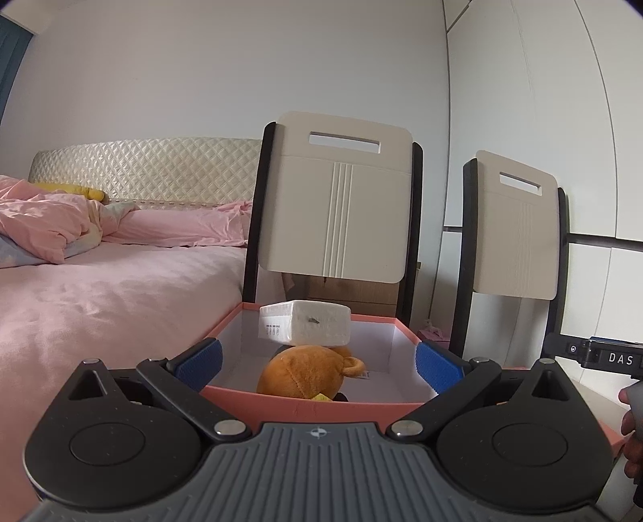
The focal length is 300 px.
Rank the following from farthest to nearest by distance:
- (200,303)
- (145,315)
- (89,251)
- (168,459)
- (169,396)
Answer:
(89,251) > (200,303) > (145,315) > (169,396) > (168,459)

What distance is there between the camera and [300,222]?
570 mm

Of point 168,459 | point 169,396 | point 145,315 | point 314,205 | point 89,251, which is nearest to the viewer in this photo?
point 168,459

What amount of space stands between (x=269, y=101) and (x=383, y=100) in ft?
1.890

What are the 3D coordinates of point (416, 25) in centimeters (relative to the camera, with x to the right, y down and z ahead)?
(58.5, -145.5, 127.6)

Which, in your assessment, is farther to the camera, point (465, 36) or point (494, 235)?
point (465, 36)

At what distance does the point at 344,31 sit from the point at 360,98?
1.507 feet

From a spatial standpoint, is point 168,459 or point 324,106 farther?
point 324,106

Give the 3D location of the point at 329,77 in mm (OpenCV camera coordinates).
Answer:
(57, -982, 1317)

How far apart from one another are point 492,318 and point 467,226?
553 mm

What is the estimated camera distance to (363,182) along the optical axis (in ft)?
1.884

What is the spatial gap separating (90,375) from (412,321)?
5.119 feet

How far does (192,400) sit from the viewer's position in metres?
0.071

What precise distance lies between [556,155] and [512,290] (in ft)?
1.513

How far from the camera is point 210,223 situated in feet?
3.251

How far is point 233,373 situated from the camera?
474 millimetres

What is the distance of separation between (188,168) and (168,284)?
3.522 feet

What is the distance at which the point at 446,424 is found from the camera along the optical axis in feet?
0.203

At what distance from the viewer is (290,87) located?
1316mm

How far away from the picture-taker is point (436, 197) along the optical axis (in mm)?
1422

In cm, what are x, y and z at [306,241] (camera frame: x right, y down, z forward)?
(-2.3, -5.4, 57.2)

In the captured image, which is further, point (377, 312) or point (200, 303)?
point (377, 312)

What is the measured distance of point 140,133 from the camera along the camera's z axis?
4.236 feet
